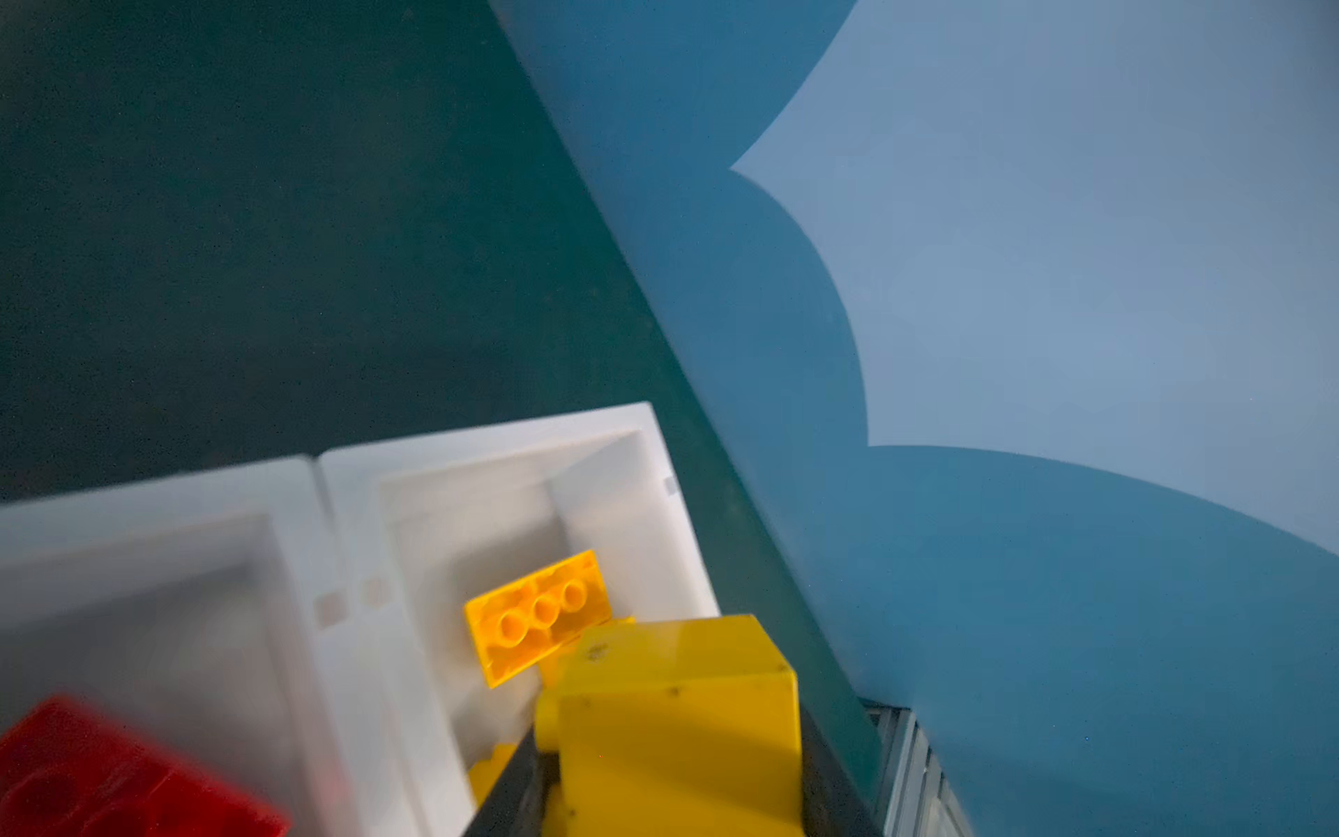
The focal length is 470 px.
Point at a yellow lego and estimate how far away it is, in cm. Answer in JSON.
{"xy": [532, 614], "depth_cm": 19.9}
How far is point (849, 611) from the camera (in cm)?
41.3
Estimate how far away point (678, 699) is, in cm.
7.1
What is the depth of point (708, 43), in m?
0.28
